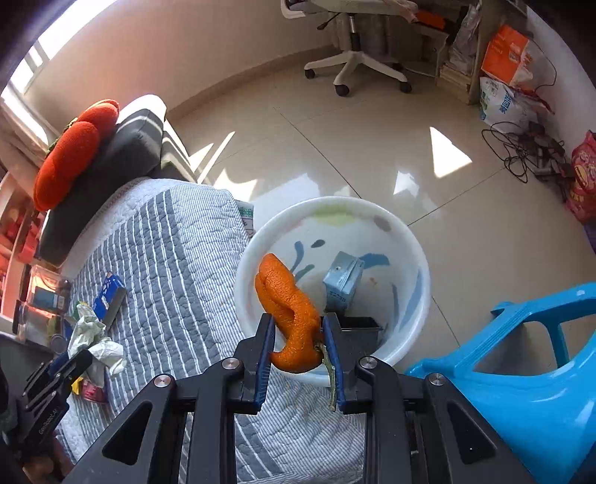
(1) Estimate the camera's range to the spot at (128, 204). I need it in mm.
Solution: 387
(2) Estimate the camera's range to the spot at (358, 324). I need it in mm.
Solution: 267
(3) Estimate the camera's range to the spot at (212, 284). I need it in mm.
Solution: 274
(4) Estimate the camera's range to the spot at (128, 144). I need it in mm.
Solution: 375
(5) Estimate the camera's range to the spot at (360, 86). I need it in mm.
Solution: 848
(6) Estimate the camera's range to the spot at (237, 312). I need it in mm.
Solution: 209
